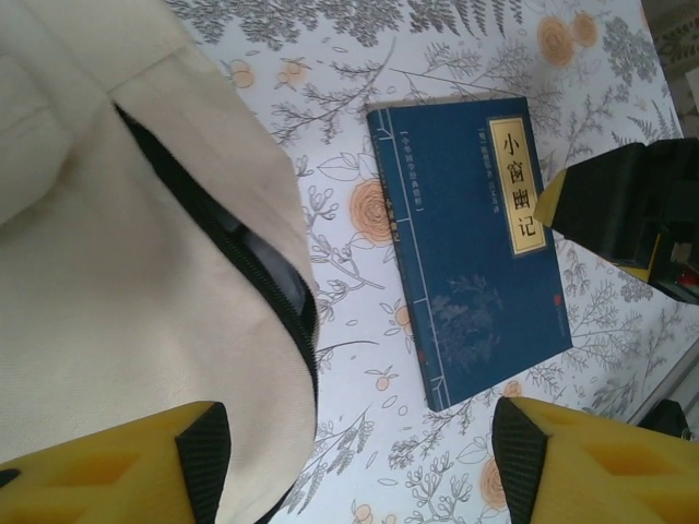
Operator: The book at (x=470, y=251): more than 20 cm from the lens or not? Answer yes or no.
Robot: yes
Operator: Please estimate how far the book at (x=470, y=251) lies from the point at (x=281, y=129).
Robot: ~13.7 cm
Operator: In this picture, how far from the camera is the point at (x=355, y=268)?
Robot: ~24.7 cm
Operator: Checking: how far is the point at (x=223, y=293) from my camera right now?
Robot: ~17.8 cm
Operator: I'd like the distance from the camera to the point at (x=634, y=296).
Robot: ~36.3 cm
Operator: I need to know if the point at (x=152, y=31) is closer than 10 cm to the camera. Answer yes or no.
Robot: no
